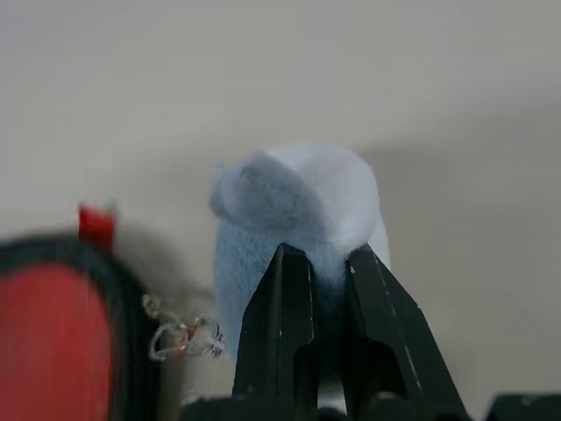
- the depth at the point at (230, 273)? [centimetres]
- 9.4 centimetres
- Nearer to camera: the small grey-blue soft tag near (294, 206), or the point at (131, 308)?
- The small grey-blue soft tag near (294, 206)
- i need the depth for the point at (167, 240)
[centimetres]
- 18.6 centimetres
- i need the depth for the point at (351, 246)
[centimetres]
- 7.4 centimetres
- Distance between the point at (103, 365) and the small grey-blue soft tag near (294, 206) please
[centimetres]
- 12.8 centimetres
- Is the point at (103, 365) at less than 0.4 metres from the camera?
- Yes
